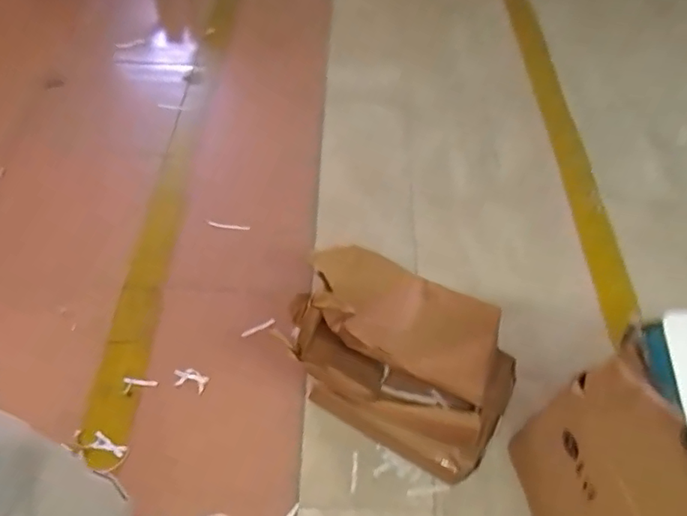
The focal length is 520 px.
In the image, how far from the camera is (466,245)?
1879 millimetres

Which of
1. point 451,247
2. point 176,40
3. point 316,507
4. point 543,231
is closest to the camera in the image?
point 316,507

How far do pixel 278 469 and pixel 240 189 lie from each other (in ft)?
5.04

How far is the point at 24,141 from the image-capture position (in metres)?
2.39

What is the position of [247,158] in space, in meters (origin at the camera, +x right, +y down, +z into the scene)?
(-0.449, -0.466, 2.442)

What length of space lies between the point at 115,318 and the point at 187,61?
125.9 centimetres

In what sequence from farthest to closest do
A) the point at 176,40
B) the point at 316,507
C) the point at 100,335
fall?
the point at 176,40
the point at 100,335
the point at 316,507

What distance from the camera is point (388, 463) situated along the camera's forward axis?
1169 mm

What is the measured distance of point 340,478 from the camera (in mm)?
1153

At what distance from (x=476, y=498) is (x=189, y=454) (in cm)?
65.4

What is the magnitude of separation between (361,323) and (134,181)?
5.472 ft

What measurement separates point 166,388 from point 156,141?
1.56 meters

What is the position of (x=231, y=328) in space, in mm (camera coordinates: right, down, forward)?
(-297, 187, 1377)

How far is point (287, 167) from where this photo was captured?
2.46m

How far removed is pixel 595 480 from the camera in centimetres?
85.7

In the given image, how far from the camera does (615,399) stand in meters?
0.78

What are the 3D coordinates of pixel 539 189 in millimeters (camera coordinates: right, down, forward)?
(649, -227, 1722)

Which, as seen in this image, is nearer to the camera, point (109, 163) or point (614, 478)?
point (614, 478)

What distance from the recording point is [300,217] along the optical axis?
2.36 m

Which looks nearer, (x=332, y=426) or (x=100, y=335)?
(x=332, y=426)

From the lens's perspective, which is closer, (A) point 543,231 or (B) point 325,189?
(A) point 543,231

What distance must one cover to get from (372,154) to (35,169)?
4.925 feet

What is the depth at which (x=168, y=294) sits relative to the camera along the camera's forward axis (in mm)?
1464
